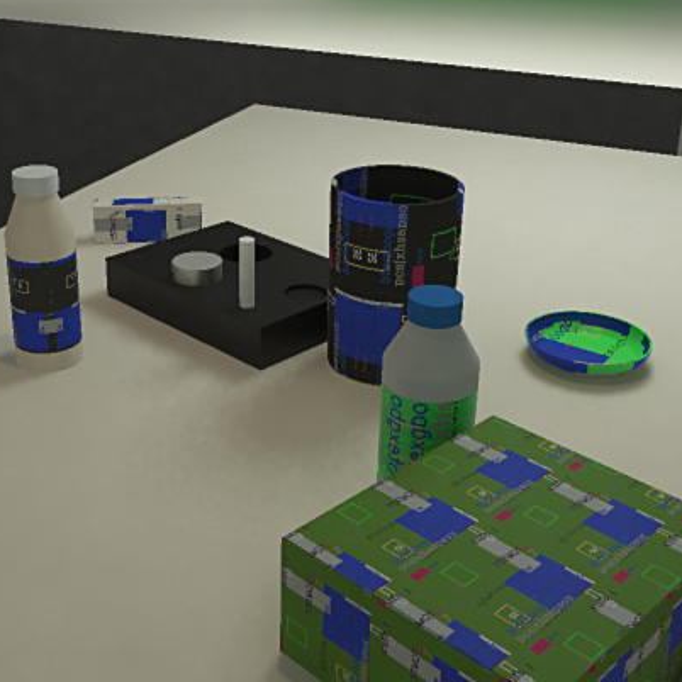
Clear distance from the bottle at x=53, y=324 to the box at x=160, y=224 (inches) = 8.1 inches
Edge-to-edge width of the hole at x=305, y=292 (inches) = 1.3 inches
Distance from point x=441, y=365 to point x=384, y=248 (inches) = 6.0 inches
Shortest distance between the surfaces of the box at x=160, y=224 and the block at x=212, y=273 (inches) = 1.8 inches
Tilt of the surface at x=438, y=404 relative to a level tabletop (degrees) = 89°
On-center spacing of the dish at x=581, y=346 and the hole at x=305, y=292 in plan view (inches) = 8.3 inches
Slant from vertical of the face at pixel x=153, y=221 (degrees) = 0°
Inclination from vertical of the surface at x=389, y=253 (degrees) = 0°
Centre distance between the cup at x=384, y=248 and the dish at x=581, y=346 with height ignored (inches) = 5.8 inches
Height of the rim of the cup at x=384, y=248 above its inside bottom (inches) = 5.2 inches
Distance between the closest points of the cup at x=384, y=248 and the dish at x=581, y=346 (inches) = 2.2 inches
